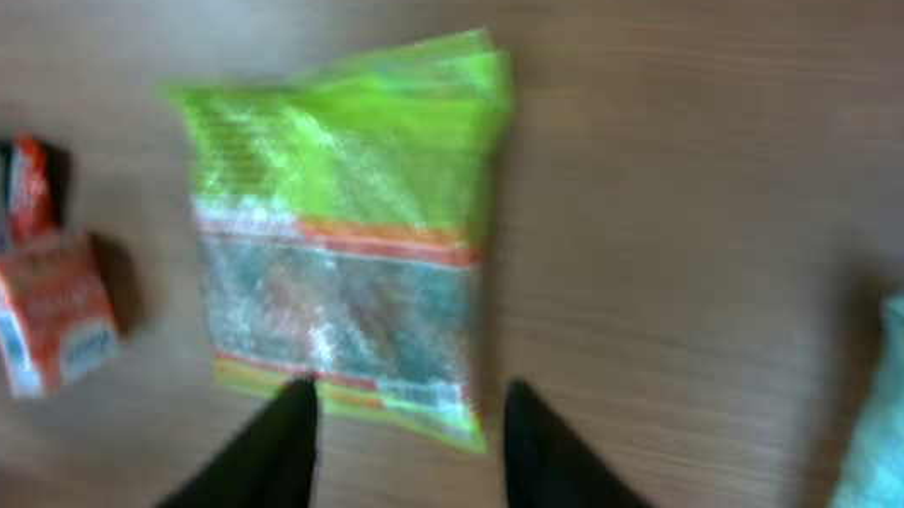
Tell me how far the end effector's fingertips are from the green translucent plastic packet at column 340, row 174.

I estimate 14.6 cm.

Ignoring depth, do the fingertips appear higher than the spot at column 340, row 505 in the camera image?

Yes.

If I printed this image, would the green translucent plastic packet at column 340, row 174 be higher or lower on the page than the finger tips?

The green translucent plastic packet at column 340, row 174 is higher in the image.

